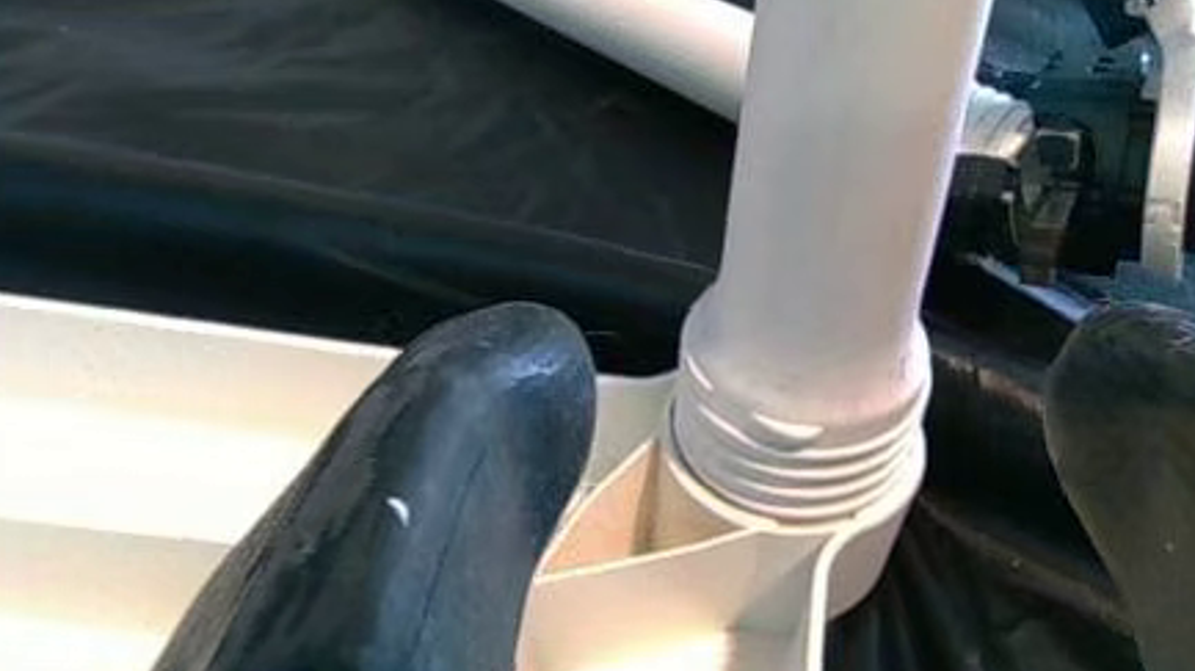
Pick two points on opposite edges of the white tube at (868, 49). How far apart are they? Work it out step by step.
Physical size ≈ 3.4 cm
Endpoints: (758, 28), (972, 69)
Size in pixels = √((972 − 758)² + (69 − 28)²) = 218 px
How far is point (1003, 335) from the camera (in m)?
0.30
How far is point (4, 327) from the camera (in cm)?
23.1
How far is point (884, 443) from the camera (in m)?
0.21
